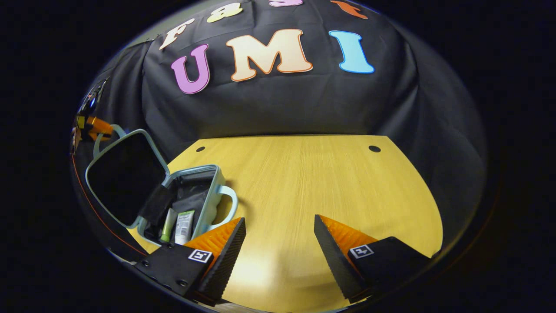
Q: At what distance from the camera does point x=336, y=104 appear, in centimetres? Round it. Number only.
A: 55
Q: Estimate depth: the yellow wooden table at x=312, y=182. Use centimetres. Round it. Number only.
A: 40
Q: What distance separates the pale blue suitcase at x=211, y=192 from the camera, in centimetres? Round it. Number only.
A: 31
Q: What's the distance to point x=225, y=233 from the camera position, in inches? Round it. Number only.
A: 4
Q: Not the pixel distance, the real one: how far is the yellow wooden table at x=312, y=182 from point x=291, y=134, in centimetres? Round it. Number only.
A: 36
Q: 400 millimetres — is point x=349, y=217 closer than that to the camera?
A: yes
